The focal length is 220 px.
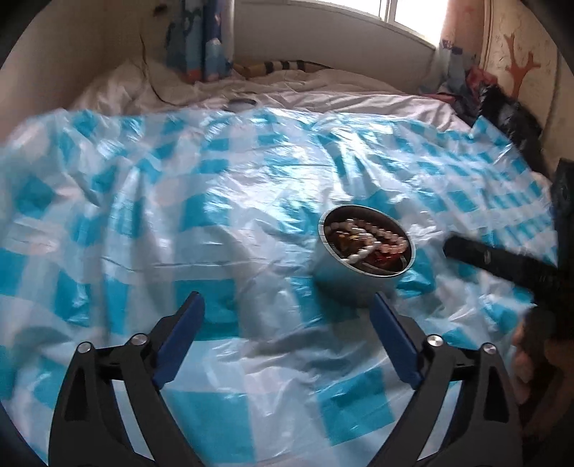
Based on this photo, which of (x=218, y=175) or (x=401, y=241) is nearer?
(x=401, y=241)

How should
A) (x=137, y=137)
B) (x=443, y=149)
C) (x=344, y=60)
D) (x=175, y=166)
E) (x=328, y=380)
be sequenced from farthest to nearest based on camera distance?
1. (x=344, y=60)
2. (x=443, y=149)
3. (x=137, y=137)
4. (x=175, y=166)
5. (x=328, y=380)

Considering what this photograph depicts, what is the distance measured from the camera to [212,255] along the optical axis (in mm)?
200

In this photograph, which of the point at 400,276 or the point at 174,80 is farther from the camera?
the point at 174,80

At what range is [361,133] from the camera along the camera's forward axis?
16.97 inches

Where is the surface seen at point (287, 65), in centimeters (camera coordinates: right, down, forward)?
(1.1, -73.8, 76.8)

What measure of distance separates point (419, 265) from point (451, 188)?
9.51 inches

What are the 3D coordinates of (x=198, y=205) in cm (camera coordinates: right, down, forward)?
(-9.8, -3.2, 23.7)

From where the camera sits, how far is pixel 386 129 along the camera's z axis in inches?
18.61

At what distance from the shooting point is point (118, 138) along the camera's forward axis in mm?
346

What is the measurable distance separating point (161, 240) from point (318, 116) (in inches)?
20.97

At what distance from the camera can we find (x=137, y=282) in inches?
7.03

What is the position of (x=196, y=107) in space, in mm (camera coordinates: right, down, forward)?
(-250, -357, 518)

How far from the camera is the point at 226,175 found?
28.9 cm

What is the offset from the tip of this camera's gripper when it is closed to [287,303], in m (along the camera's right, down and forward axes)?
(0.003, 0.027, 0.059)

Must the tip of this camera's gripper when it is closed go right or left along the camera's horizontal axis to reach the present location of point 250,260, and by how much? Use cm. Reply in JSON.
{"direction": "left", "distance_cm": 3.2}

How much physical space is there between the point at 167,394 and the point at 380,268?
0.20 meters

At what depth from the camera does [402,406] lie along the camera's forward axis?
12.2 cm

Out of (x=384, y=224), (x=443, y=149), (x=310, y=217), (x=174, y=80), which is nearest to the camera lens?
(x=384, y=224)

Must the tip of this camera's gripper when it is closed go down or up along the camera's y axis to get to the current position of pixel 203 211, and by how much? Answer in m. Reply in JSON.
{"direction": "up", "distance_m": 0.060}

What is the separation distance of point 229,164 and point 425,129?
0.59 metres

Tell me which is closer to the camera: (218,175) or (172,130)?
(218,175)

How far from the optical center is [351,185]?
324mm

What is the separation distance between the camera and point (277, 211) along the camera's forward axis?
26.3 centimetres

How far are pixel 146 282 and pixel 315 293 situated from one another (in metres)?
0.16

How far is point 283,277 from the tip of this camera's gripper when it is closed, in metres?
0.07

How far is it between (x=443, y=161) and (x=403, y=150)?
12.6cm
